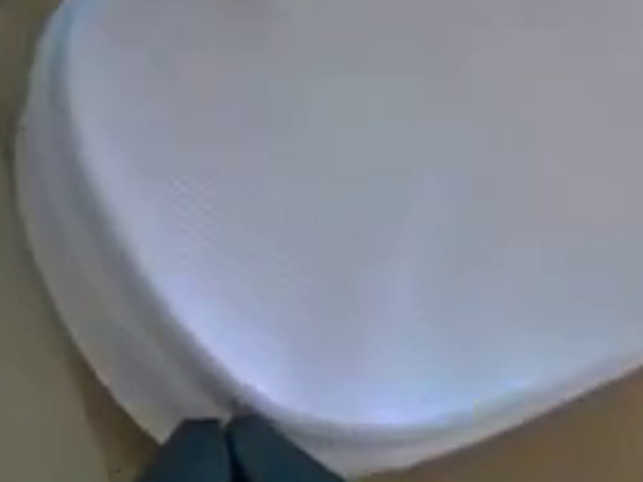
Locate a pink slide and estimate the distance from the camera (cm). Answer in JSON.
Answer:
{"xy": [489, 165], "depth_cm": 14.4}

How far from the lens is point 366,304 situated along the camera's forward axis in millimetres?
131

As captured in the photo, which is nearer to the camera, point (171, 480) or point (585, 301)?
point (171, 480)

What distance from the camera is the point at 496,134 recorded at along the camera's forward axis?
0.15 meters

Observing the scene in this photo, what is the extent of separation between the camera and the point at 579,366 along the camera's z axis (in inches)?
5.46

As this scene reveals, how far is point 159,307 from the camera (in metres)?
0.12

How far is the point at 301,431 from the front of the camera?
12.3 centimetres

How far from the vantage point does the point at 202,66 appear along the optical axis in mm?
136

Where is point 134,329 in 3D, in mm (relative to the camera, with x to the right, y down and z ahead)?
(-24, 11, 126)

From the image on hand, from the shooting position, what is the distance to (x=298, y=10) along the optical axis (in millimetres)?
143

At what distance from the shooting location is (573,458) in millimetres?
156

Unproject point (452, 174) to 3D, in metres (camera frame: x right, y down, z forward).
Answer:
(0.017, -0.009, 0.142)

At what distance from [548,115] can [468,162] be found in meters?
0.01

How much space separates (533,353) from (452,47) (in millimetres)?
45

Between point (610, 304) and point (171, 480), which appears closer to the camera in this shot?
point (171, 480)

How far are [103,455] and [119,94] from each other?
0.156 feet

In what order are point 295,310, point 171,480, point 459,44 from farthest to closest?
point 459,44
point 295,310
point 171,480

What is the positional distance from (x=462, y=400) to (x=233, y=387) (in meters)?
0.03
